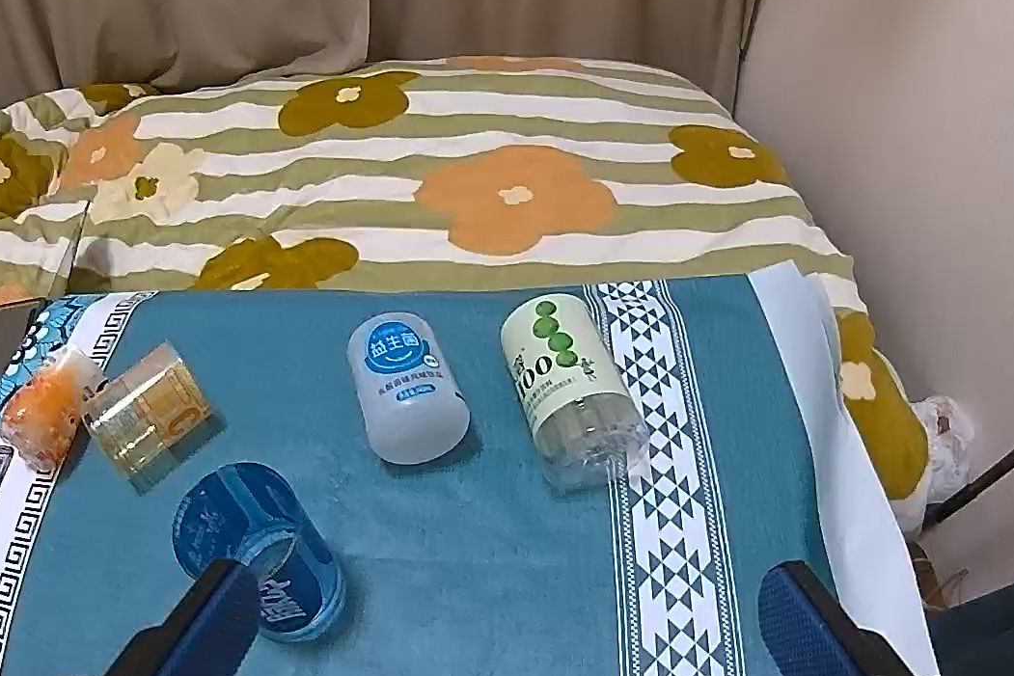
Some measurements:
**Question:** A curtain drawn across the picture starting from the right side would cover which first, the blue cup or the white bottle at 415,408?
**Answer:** the white bottle

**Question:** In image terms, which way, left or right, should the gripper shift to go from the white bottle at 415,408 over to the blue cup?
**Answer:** left

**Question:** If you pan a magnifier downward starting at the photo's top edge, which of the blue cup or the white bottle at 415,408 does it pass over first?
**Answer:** the white bottle

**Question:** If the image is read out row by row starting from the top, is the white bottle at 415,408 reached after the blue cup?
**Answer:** no

